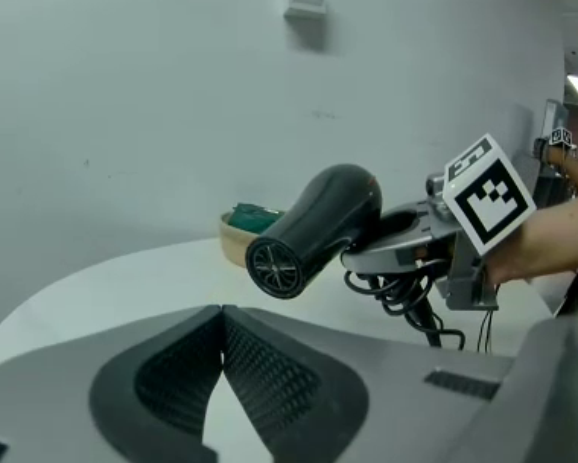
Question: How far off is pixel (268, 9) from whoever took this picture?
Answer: 38 centimetres from the camera.

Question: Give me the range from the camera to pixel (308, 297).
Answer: About 45 centimetres.

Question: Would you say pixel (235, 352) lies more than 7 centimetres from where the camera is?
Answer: yes

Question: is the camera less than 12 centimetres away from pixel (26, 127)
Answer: no

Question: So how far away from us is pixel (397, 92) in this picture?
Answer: The camera is 57 centimetres from pixel (397, 92).

